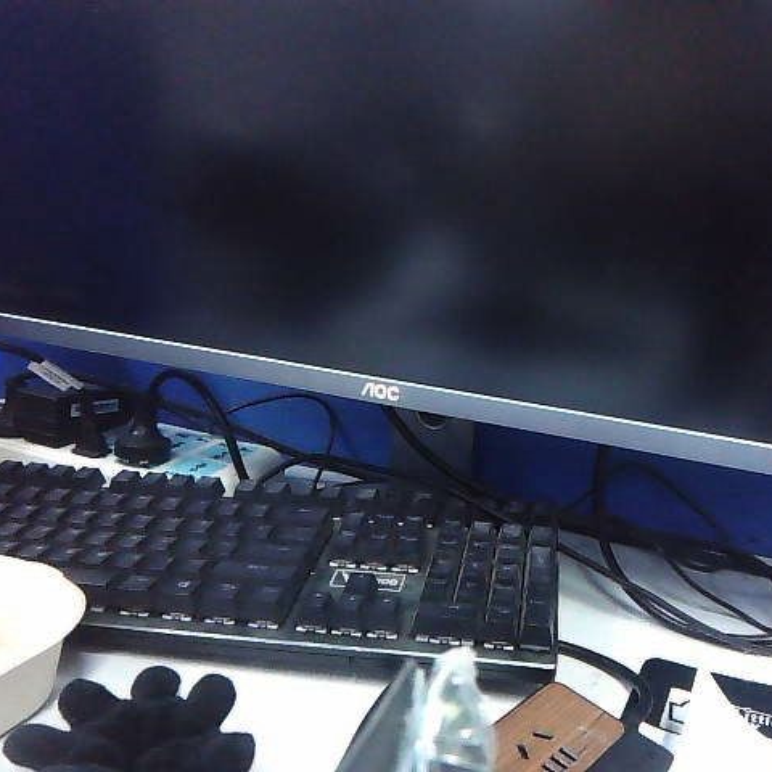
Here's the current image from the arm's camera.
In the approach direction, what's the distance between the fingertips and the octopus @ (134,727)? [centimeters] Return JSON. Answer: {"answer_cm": 11.2}
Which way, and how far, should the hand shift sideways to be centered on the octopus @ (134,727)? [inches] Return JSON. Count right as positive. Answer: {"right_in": -5.4}
